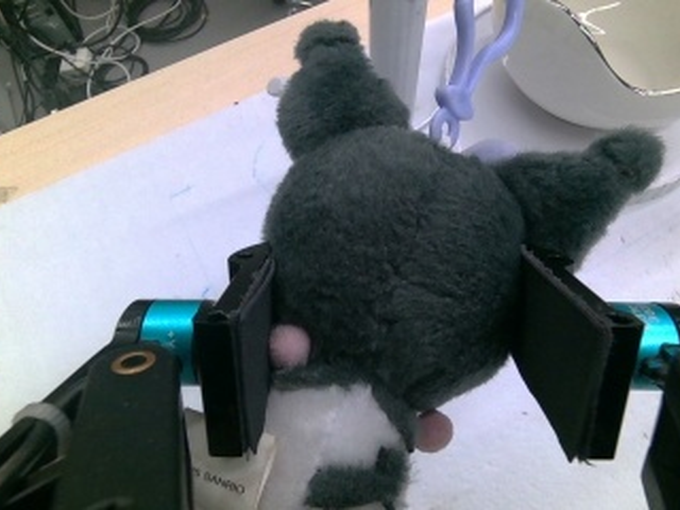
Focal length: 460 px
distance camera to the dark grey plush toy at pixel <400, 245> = 3.2 in
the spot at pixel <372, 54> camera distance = 6.6 in
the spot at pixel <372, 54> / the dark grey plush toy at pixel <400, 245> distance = 4.4 in
